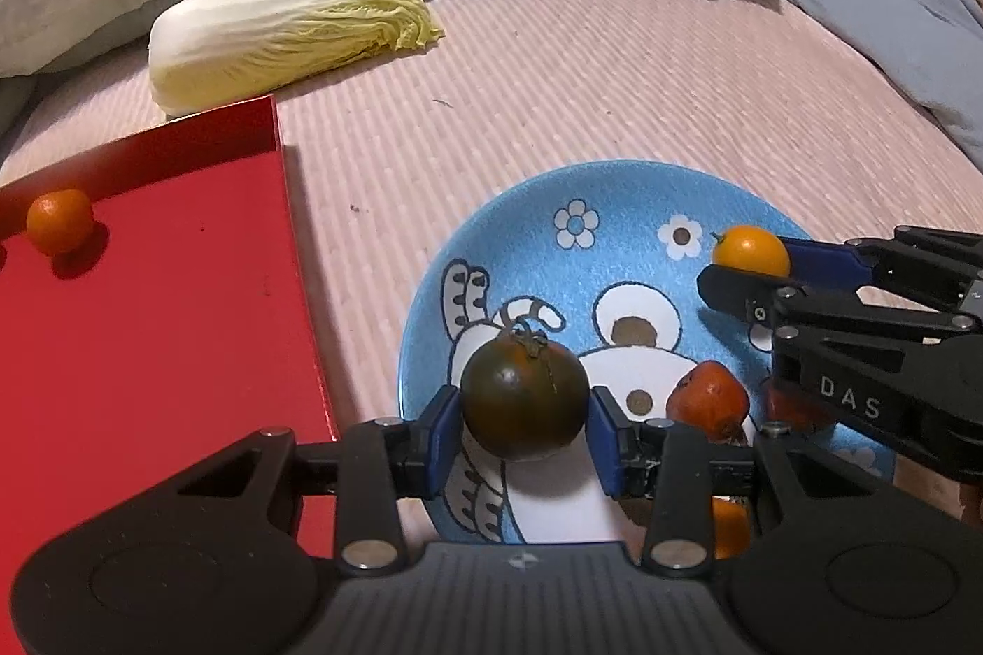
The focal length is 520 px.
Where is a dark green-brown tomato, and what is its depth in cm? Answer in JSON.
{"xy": [523, 401], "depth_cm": 13.8}
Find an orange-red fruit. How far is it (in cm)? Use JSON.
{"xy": [708, 397], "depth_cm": 17.5}
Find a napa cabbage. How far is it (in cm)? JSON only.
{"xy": [280, 39], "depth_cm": 27.6}
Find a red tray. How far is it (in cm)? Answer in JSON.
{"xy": [161, 312], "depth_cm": 19.5}
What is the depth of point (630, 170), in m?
0.226
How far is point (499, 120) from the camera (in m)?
0.298
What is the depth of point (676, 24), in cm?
41.7
